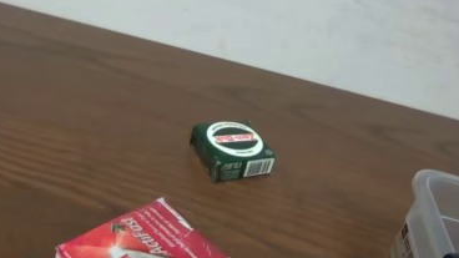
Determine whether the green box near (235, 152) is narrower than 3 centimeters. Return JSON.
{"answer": false}

